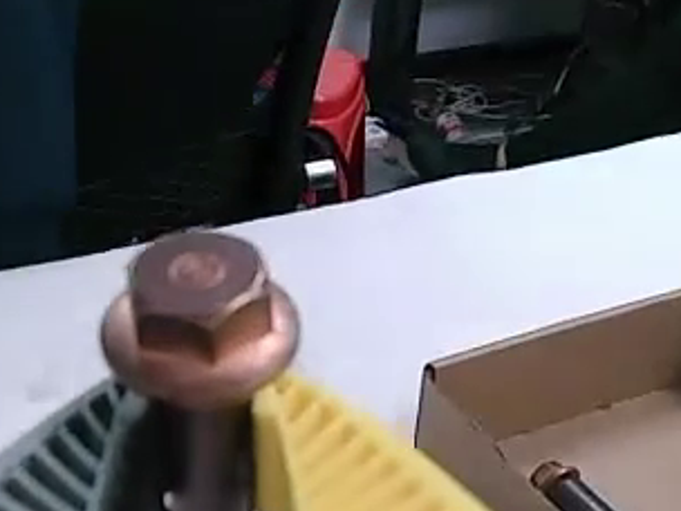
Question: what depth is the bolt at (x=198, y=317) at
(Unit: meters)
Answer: 0.107 m

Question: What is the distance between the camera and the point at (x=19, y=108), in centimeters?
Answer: 65.4 cm

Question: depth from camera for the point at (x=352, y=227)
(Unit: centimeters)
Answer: 67.5 cm

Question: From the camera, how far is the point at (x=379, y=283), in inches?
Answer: 24.4 in

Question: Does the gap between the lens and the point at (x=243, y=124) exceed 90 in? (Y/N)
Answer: N

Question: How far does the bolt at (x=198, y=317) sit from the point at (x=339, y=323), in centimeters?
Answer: 47.4 cm

